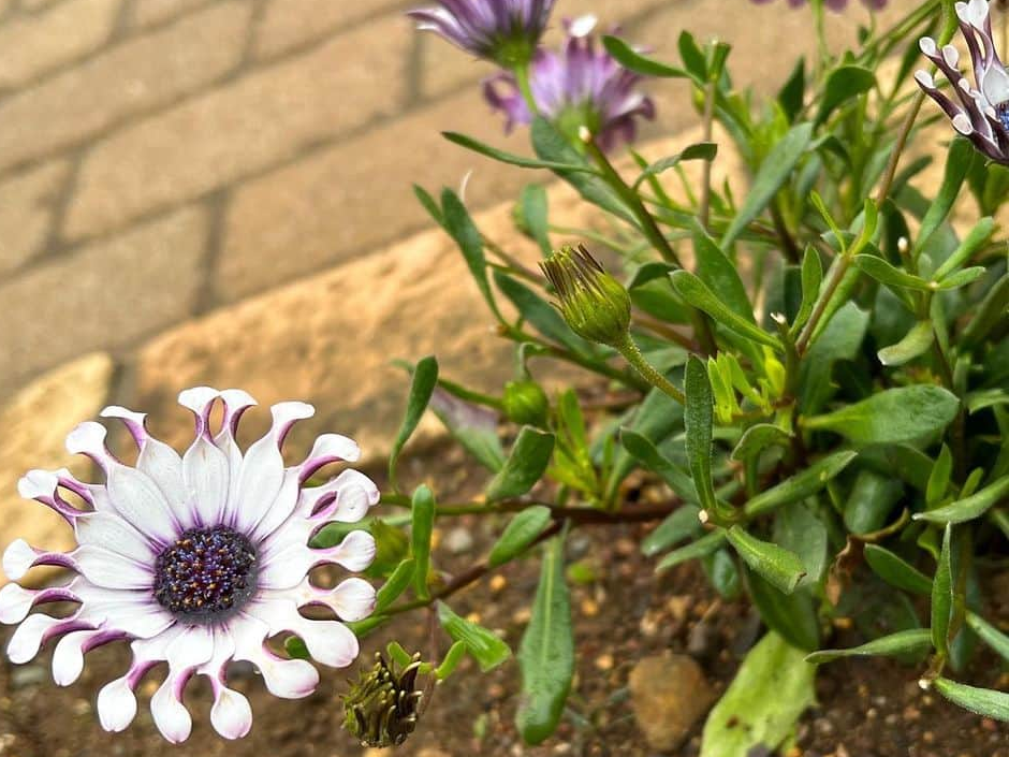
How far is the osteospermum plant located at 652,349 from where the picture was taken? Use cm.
37.7 cm
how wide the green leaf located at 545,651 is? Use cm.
0.9 cm
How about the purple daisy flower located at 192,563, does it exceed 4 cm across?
yes
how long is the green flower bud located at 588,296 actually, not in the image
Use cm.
1.6 cm
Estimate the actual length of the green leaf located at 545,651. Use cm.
3.5 cm
